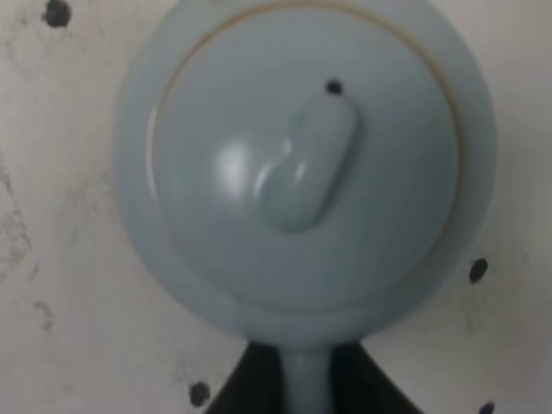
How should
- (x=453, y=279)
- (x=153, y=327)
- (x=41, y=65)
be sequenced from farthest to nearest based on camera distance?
(x=453, y=279) > (x=153, y=327) > (x=41, y=65)

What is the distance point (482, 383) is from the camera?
26.4cm

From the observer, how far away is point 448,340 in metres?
0.257

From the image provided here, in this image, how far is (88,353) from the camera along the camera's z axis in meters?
0.220

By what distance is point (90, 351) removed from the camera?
0.220 metres

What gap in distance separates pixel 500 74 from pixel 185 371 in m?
0.198

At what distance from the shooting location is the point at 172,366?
0.749ft

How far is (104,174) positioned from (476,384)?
0.205 metres

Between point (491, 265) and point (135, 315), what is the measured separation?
16.9 cm

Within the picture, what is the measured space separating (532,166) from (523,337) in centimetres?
8.6

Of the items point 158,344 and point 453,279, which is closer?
point 158,344

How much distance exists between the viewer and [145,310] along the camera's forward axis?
0.222 m

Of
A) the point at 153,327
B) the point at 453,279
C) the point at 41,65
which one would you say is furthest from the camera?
the point at 453,279

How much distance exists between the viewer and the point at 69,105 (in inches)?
8.05

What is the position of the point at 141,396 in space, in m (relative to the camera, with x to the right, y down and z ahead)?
(-0.058, 0.080, 0.227)

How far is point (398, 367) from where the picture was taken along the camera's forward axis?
0.829 ft

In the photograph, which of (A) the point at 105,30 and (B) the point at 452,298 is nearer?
(A) the point at 105,30

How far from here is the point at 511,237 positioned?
257 millimetres

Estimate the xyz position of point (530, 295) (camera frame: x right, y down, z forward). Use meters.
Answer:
(0.128, 0.042, 0.264)

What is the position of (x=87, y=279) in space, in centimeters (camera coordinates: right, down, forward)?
(-7.7, 2.8, 21.5)

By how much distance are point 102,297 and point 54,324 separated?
0.071 ft

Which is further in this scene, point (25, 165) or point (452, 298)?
point (452, 298)
